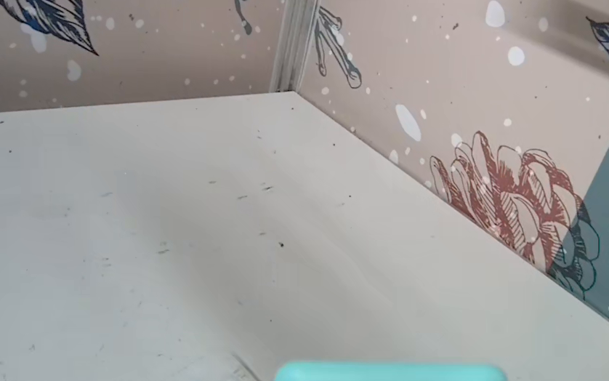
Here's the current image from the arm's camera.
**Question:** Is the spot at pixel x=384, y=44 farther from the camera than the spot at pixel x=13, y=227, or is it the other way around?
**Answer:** the spot at pixel x=384, y=44

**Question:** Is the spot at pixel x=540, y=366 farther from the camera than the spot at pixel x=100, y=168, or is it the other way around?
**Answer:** the spot at pixel x=100, y=168

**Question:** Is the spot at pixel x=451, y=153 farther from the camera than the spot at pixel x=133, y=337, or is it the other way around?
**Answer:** the spot at pixel x=451, y=153

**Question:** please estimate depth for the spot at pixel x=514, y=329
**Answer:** ~47.5 centimeters

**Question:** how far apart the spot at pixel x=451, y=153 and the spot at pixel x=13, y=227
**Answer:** ~51.3 centimeters

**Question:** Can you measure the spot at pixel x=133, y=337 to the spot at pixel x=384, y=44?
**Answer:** ~53.6 centimeters

